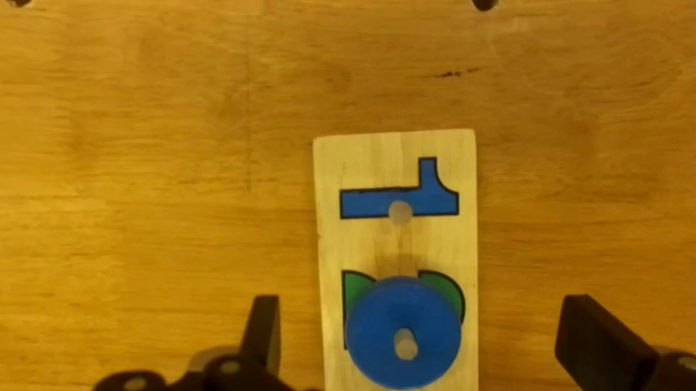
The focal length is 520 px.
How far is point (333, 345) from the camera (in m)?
0.19
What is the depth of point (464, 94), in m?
0.18
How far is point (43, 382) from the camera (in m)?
0.20
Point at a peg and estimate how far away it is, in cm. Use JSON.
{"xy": [405, 345], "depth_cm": 16.4}
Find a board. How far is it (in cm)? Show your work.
Pixel: (364, 243)
Edges: (319, 286), (477, 279)
Size in pixels = √((477 − 319)² + (286 − 279)²) = 158 px
True size ≈ 5.6 cm
Distance from the camera = focal length × true size ÷ size in pixels = 520 × 5.6 ÷ 158 = 18.4 cm
